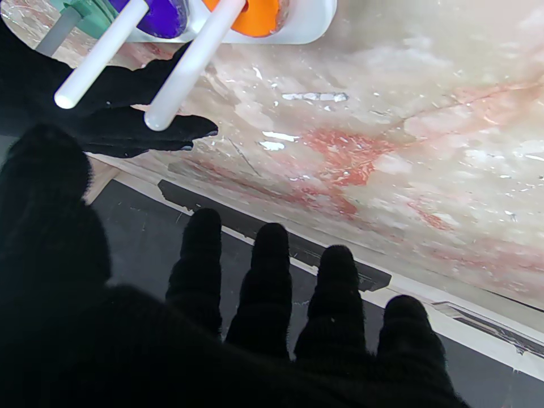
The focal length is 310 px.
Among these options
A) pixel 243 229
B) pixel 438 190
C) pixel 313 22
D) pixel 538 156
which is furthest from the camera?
pixel 243 229

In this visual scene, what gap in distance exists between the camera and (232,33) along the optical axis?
0.644ft

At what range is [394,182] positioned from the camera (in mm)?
298

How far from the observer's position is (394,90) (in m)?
0.19

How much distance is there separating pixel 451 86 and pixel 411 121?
40mm

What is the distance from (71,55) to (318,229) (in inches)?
17.83

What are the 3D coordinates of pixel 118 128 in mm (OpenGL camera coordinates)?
(-103, 50, -197)

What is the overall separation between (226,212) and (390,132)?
491 mm

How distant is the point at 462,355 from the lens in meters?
0.48

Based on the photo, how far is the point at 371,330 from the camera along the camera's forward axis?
1.773 feet

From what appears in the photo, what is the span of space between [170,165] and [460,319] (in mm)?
562

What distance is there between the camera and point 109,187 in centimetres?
77.8

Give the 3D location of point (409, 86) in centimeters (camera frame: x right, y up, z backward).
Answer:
(7.8, 6.8, -18.5)

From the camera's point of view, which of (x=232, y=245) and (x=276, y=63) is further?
(x=232, y=245)

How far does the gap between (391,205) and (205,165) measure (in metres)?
0.28

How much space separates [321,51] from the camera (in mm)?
185

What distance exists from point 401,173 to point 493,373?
384 millimetres

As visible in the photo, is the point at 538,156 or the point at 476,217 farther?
the point at 476,217

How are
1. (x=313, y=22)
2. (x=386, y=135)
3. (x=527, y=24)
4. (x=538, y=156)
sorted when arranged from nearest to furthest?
(x=527, y=24) < (x=313, y=22) < (x=538, y=156) < (x=386, y=135)

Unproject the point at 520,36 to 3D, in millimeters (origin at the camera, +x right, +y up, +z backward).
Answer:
(103, 70, -136)

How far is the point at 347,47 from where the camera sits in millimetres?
175

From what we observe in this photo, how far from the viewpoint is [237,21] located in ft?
0.49

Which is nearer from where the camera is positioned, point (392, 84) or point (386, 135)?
point (392, 84)
